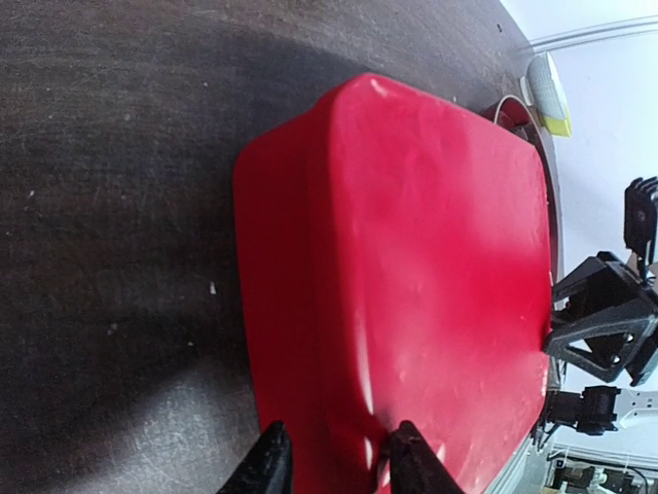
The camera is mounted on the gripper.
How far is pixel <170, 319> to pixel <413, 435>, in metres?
approx 0.09 m
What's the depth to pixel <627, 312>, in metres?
The depth is 0.17 m.
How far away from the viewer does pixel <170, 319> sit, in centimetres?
Approximately 11 cm.
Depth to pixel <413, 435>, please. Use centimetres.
8 cm from the camera.
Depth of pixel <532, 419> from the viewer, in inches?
Somewhere near 7 in.
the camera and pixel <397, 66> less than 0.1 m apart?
no
